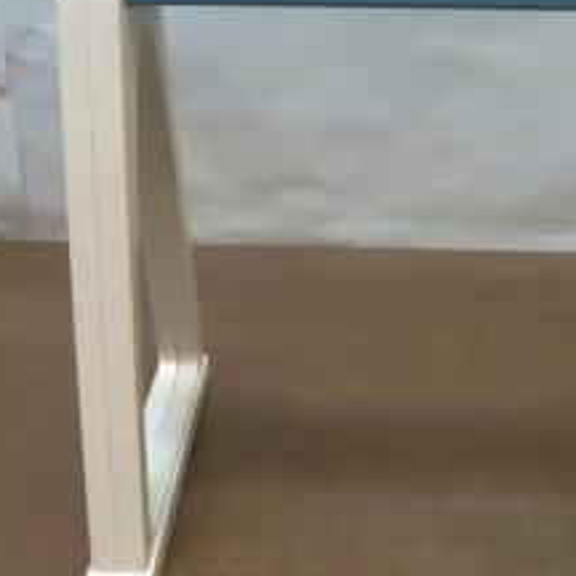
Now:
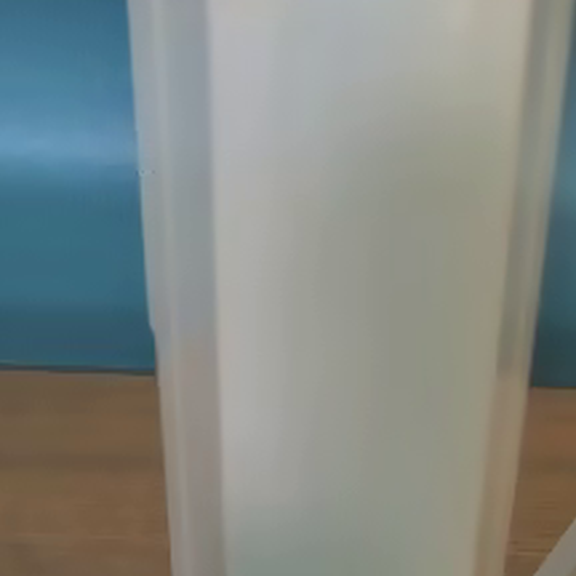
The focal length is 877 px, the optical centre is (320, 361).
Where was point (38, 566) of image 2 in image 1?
[395, 356]
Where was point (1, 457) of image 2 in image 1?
[349, 310]
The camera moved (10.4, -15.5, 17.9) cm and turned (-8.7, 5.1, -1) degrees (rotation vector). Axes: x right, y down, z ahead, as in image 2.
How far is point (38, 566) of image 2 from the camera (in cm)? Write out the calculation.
Match in image 1: (395, 356)
Lens distortion: small
Corrected for the turn = (395, 356) rotated by (8.7, -5.1, 1) degrees = (318, 223)
Shift in y = 223 − 566 = -343 px
Pixels from centre = 223 − 361 = -138 px
Depth = (focal length × move down − pixels from centre × move ahead) ÷ shift = (877 × (-15.5) − (-138) × 17.9) ÷ (-343) = (-13593.5 − (-2470.2)) ÷ (-343) = -11123.3 ÷ (-343) = 32.4 cm
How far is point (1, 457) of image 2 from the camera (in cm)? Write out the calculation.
Match in image 1: (349, 310)
Lens distortion: small
Corrected for the turn = (349, 310) rotated by (8.7, -5.1, 1) degrees = (273, 174)
Shift in y = 174 − 457 = -283 px
Pixels from centre = 174 − 361 = -187 px
Depth = (focal length × move down − pixels from centre × move ahead) ÷ shift = (877 × (-15.5) − (-187) × 17.9) ÷ (-283) = (-13593.5 − (-3347.3)) ÷ (-283) = -10246.2 ÷ (-283) = 36.2 cm
